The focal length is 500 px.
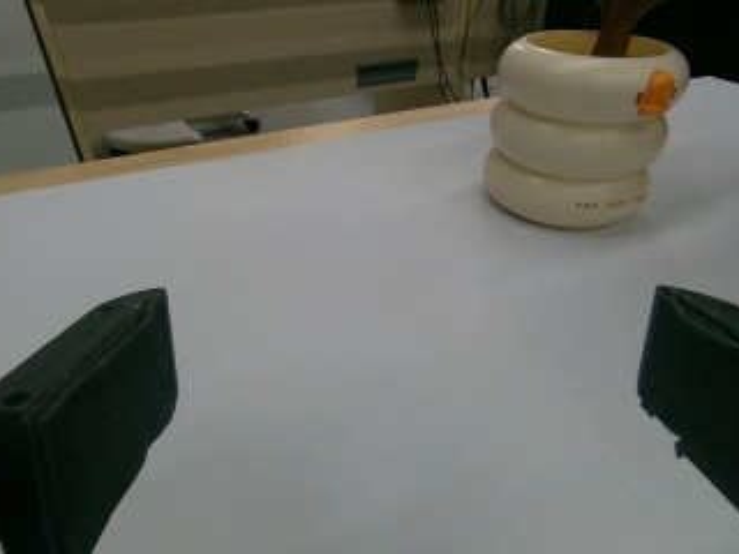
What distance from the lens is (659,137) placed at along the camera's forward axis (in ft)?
0.945

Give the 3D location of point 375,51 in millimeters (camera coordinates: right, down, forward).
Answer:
(16, -674, 1497)

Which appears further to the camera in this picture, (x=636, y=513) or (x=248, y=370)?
(x=248, y=370)

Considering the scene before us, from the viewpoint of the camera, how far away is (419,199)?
345 mm

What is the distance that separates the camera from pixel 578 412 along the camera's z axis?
199 mm

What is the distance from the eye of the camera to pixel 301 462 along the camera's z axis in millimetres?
178

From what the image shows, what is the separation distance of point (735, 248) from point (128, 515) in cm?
33.9

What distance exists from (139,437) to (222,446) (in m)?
0.114

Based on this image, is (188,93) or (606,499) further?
(188,93)

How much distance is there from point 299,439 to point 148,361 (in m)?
0.117

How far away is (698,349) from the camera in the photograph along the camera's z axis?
0.079 m

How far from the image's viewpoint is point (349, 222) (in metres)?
0.318

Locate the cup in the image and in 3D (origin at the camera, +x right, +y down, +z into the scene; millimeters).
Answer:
(585, 128), at (118, -81, 277)

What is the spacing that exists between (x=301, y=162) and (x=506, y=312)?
21.8 centimetres

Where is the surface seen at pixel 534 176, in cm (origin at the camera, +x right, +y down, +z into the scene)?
(9.8, -6.0, 30.2)

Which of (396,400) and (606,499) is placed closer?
(606,499)

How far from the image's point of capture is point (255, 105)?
1.432 metres

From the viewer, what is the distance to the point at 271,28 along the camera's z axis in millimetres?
1334
